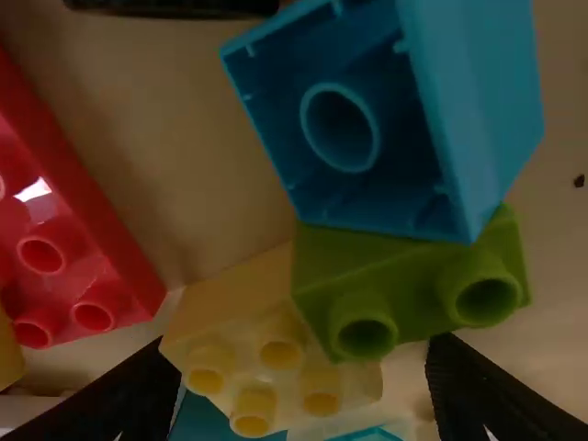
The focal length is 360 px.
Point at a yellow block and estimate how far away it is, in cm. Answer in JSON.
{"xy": [235, 308], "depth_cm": 6.6}
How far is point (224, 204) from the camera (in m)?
0.077
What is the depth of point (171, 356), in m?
0.069
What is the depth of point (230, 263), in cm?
8.4
